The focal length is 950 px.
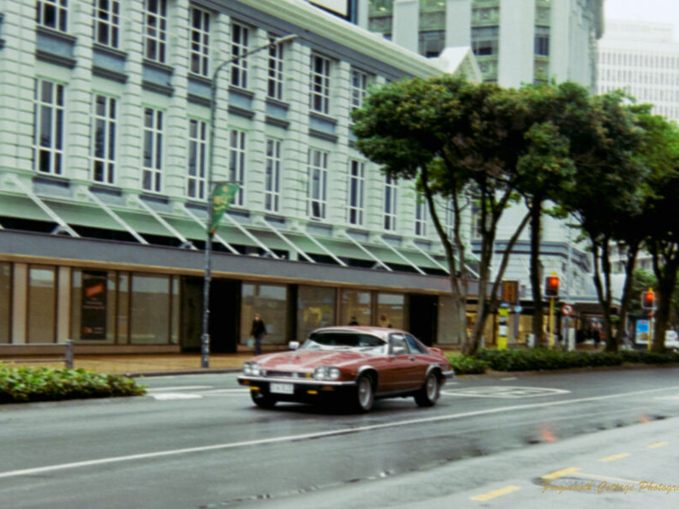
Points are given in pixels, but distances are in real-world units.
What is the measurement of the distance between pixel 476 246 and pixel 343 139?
24.0m

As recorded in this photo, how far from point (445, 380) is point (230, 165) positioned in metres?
21.9

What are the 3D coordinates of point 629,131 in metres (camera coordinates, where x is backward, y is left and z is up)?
(-28.02, -8.53, 3.61)

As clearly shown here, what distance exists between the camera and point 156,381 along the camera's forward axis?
21771mm

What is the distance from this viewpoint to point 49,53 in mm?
30057

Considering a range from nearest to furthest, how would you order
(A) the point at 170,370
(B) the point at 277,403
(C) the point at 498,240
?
(B) the point at 277,403, (A) the point at 170,370, (C) the point at 498,240

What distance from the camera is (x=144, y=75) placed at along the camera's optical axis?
111ft

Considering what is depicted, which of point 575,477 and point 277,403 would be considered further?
point 277,403

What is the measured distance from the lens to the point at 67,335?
96.2 feet

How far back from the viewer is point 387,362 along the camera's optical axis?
15243mm

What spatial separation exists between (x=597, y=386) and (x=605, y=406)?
6.99 meters

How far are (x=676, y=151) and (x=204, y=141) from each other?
17747mm

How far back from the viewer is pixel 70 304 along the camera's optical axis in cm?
2954

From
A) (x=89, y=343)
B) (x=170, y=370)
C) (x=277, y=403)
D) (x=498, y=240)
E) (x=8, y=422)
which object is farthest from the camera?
(x=498, y=240)

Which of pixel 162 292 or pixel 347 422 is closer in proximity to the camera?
pixel 347 422

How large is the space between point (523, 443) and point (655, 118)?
23.4 meters

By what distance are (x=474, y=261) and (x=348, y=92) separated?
48.2 feet

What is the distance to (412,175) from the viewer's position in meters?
29.2

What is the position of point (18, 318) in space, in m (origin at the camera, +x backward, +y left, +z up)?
(-28.04, 9.57, -1.91)

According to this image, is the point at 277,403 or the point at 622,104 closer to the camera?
the point at 277,403

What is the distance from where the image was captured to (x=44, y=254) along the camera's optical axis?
26.5m

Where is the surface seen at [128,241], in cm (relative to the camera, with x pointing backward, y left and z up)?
(-3139, 702, 44)

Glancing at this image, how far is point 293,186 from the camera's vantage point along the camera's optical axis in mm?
40159
